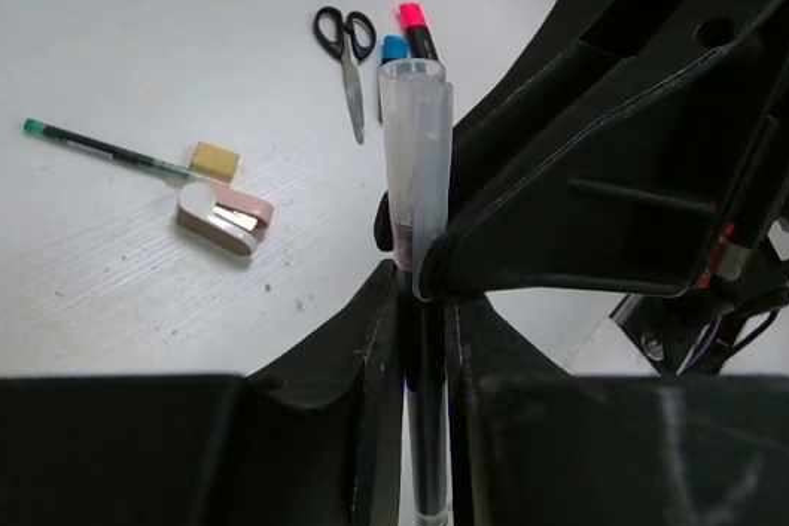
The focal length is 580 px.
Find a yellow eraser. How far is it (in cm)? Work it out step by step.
Position in the image: (215, 163)
Endpoints: (194, 155), (235, 169)
Size in the image = sqrt((235 - 194)^2 + (169 - 155)^2) = 43 px
Physical size ≈ 3.1 cm
Distance from the camera = focal length * physical size / size in the image = 580 * 3.1 / 43 = 41.8 cm
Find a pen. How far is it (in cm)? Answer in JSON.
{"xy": [416, 30], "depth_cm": 62.0}
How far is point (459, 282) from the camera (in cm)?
11.1
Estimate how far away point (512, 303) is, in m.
0.53
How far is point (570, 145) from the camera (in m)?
0.11
